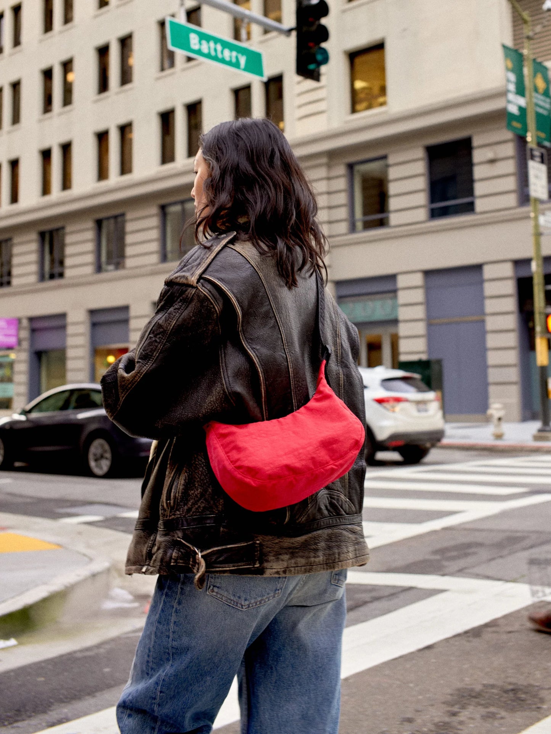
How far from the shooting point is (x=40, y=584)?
16.8 ft

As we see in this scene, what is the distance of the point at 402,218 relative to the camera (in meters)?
22.0

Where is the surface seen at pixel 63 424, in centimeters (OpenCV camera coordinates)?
(-330, 90, 1275)

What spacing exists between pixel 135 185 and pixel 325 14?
1837cm

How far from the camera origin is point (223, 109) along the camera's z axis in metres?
25.9

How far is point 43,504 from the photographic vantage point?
9789 mm

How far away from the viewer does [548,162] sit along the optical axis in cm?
2044

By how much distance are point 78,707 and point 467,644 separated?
1.86 m

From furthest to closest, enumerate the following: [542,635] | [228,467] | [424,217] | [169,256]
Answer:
[169,256] > [424,217] > [542,635] > [228,467]

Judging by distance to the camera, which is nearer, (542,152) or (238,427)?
(238,427)

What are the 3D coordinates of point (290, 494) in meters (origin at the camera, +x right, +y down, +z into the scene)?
(0.03, 0.25, 1.61)

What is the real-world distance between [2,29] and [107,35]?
23.1 ft

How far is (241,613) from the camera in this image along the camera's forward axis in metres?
1.68

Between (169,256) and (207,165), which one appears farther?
(169,256)

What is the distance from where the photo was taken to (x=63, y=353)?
3086cm

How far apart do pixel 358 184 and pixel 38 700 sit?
69.6 ft

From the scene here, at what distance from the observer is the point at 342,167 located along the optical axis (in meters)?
23.4

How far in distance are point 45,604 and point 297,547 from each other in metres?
3.56

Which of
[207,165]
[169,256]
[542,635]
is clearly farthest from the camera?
[169,256]

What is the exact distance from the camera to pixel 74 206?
97.0ft

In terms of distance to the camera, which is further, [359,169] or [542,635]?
[359,169]

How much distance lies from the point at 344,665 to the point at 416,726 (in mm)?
743

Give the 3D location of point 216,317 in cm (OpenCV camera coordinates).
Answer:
(-12, -10, 165)
